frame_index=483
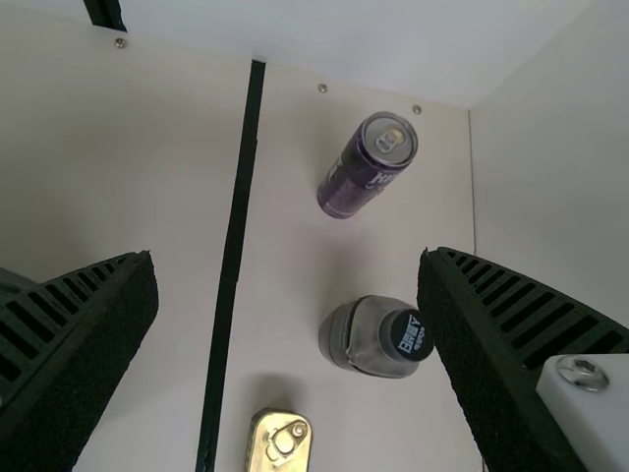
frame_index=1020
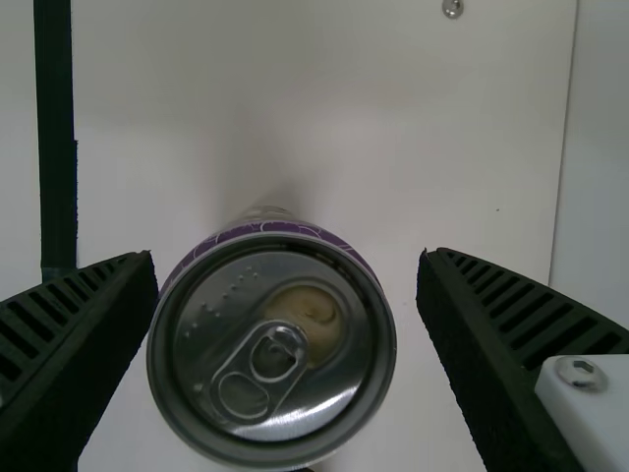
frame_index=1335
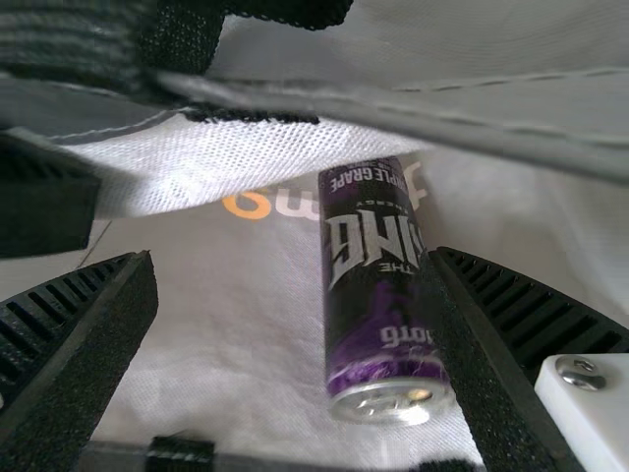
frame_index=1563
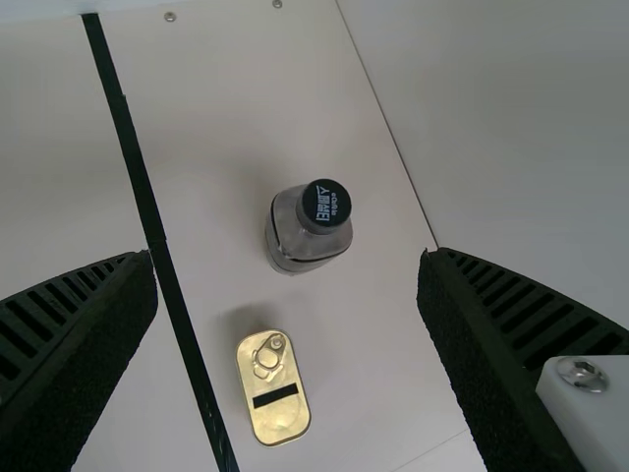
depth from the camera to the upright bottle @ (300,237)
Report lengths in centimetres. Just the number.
30.7

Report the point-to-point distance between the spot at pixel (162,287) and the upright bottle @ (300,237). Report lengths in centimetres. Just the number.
18.2

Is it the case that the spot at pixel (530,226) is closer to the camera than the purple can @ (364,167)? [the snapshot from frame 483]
no

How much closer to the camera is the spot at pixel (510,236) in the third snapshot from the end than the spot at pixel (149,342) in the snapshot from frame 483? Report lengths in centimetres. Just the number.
13.7

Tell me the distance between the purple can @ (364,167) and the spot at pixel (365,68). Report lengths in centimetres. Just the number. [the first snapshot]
22.4

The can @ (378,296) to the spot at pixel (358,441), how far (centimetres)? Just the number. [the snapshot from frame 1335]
7.1

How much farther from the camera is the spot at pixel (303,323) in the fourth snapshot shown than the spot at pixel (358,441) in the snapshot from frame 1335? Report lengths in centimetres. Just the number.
24.2

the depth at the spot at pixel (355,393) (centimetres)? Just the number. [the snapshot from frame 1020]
8.9

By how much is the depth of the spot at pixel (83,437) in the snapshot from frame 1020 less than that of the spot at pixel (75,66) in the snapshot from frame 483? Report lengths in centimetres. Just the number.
36.9

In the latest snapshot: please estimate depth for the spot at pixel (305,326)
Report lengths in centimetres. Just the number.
42.4

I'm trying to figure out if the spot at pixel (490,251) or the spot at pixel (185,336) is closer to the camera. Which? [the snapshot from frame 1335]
spot at pixel (185,336)

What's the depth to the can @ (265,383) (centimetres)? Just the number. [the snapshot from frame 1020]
8.5

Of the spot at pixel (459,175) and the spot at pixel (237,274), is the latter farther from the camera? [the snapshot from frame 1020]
no

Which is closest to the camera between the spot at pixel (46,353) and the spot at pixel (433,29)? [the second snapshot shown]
spot at pixel (46,353)

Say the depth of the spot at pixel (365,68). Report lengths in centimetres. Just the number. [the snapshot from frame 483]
50.6

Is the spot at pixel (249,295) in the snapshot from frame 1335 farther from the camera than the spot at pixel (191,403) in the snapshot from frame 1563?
no

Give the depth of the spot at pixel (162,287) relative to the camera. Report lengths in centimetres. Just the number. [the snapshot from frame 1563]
40.1

